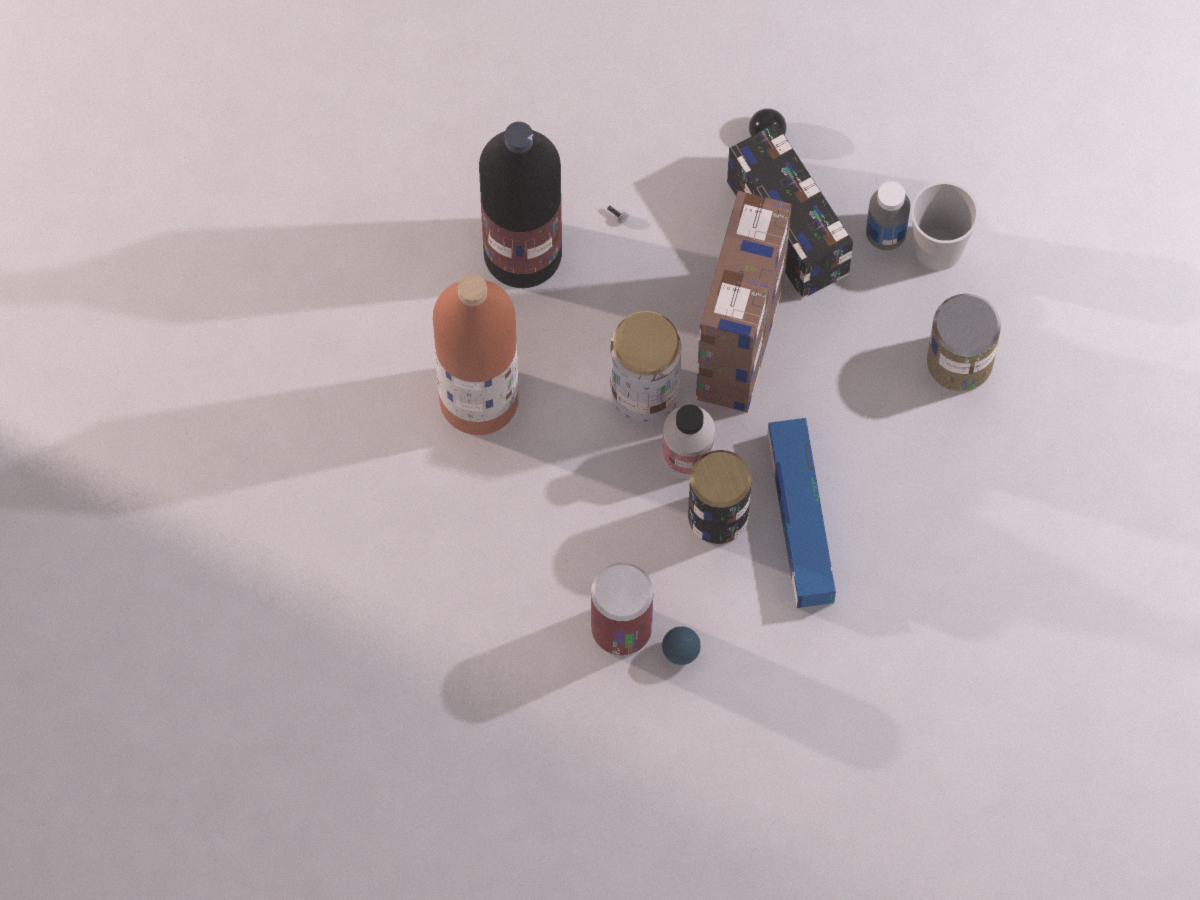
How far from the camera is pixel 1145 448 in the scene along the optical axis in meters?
5.26

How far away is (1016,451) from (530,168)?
636 millimetres

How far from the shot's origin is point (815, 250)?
524.8cm

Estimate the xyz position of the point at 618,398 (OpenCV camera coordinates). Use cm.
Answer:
(2.0, -5.6, 524.0)

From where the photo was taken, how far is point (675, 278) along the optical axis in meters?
5.34

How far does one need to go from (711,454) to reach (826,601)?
212 millimetres

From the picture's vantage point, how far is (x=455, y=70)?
5429mm

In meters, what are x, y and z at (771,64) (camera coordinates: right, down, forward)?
(0.195, -0.438, 5.433)

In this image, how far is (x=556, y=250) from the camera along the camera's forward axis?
5.29 metres

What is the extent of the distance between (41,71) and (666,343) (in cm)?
82.2

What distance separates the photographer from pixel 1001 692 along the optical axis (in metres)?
5.16

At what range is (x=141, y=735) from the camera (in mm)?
5141

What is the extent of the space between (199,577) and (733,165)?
0.75 m

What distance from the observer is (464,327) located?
16.498 ft
